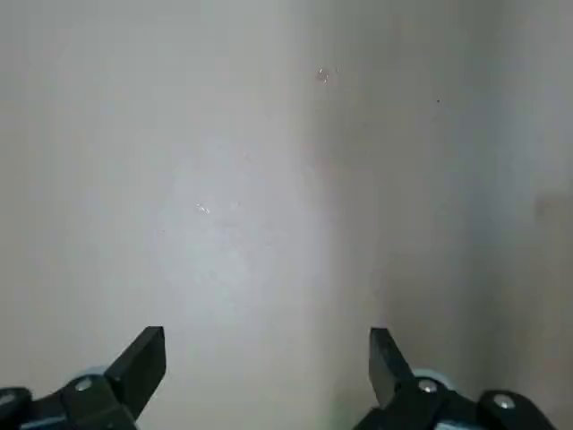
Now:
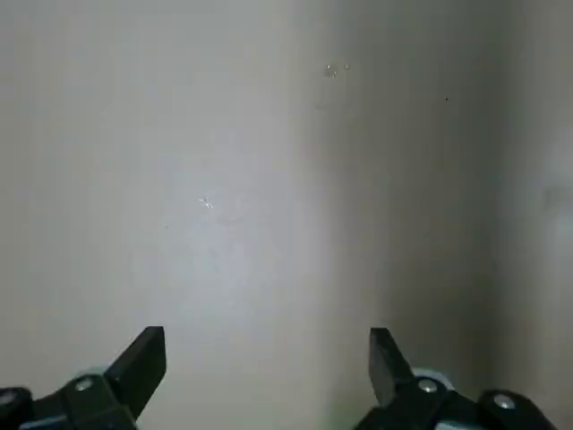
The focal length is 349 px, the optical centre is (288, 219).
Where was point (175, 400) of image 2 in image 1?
[177, 403]
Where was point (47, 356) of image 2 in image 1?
[49, 360]
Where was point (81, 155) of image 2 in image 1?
[80, 162]
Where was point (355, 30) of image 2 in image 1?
[348, 33]
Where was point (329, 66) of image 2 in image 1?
[321, 70]
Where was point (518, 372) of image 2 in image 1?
[518, 371]
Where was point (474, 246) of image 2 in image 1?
[470, 246]
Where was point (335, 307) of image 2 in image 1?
[333, 309]
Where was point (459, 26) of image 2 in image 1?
[451, 28]
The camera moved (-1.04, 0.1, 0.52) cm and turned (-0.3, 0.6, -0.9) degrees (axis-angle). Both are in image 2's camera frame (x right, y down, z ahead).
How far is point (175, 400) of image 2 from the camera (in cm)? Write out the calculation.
Match in image 1: (177, 403)
Lens distortion: small
Corrected for the turn = (177, 403) rotated by (0.3, -0.6, 0.9) degrees = (170, 400)
Parallax in x = 170 - 175 = -5 px, too small to triangulate
Depth: about 61.8 cm
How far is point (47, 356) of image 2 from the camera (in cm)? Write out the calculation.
Match in image 1: (49, 360)
Lens distortion: small
Corrected for the turn = (49, 360) rotated by (0.3, -0.6, 0.9) degrees = (42, 355)
Parallax in x = 42 - 47 = -5 px, too small to triangulate
Depth: about 59.8 cm
